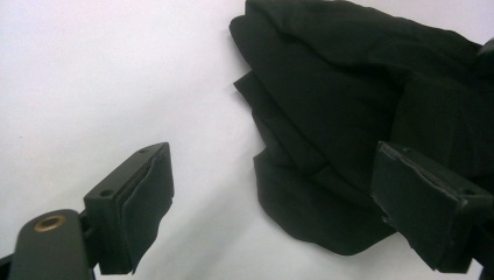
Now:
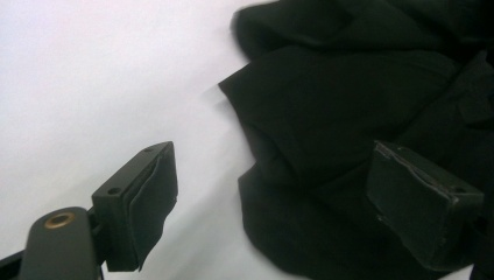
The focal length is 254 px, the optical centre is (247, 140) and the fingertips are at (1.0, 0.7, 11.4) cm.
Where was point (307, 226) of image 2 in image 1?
[315, 200]
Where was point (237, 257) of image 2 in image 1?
[253, 226]
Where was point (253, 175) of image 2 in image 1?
[265, 157]
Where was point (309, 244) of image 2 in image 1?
[317, 215]
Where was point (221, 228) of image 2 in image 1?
[239, 200]
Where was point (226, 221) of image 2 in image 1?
[243, 194]
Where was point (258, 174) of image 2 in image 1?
[268, 156]
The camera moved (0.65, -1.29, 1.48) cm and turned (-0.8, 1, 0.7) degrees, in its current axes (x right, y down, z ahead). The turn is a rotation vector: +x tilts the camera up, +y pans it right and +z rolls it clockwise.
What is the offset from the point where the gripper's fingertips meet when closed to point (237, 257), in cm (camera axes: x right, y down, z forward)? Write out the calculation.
Match in image 1: (253, 226)
Lens distortion: small
With the camera's turn undone = (253, 226) rotated by (0.8, -1, -0.7) degrees = (250, 222)
Shift in y = 222 − 257 = -35 px
Pixels from centre = 222 − 140 = 82 px
Depth = (focal length × move down − pixels from centre × move ahead) ÷ shift = (254 × (-1.29) − 82 × 1.48) ÷ (-35) = (-327.66 − 121.36) ÷ (-35) = -449.02 ÷ (-35) = 12.8 cm
Right of the camera = (x − centre x) × depth ÷ focal length = (237 − 247) × 12.8 ÷ 254 = -0.5 cm
Down from the camera = (y − centre y) × depth ÷ focal length = (257 − 140) × 12.8 ÷ 254 = 5.9 cm
From the fingertips = (right, down, depth) − fingertips = (-0.5, 5.9, 12.8) − (1.0, 0.7, 11.4) = (-1.5, 5.2, 1.4) cm
Would closing now pinch that exact spot? no
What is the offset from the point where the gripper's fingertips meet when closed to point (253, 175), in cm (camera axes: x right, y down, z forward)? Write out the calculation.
Match in image 1: (265, 157)
Lens distortion: small
With the camera's turn undone = (265, 157) rotated by (0.8, -1, -0.7) degrees = (261, 153)
Shift in y = 153 − 175 = -22 px
Pixels from centre = 153 − 140 = 13 px
Depth = (focal length × move down − pixels from centre × move ahead) ÷ shift = (254 × (-1.29) − 13 × 1.48) ÷ (-22) = (-327.66 − 19.24) ÷ (-22) = -346.9 ÷ (-22) = 15.8 cm
Right of the camera = (x − centre x) × depth ÷ focal length = (253 − 247) × 15.8 ÷ 254 = 0.4 cm
Down from the camera = (y − centre y) × depth ÷ focal length = (175 − 140) × 15.8 ÷ 254 = 2.2 cm
From the fingertips = (right, down, depth) − fingertips = (0.4, 2.2, 15.8) − (1.0, 0.7, 11.4) = (-0.6, 1.5, 4.4) cm
Would closing now pinch that exact spot? no
